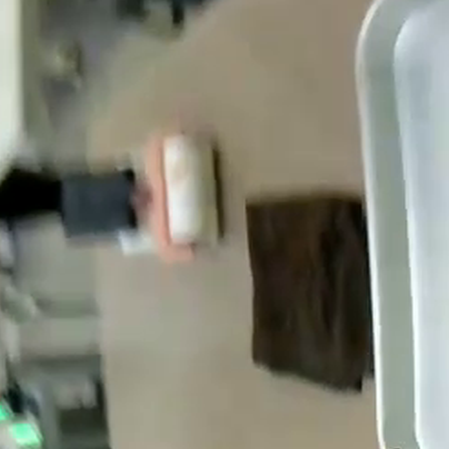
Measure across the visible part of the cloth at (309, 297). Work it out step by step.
Physical size ≈ 16.6 cm
Edges: (305, 193), (313, 382)
Size in pixels = √((313 − 305)² + (382 − 193)²) = 189 px
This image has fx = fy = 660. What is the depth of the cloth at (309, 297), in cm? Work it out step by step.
Distance = focal length × physical size / size in pixels = 660 × 16.6 / 189 = 58.0 cm
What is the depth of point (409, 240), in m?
0.460
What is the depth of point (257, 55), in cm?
63.7
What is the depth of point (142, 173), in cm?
75.5
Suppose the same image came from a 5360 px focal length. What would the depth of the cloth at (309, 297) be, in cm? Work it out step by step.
Distance = focal length × physical size / size in pixels = 5360 × 16.6 / 189 = 470.8 cm
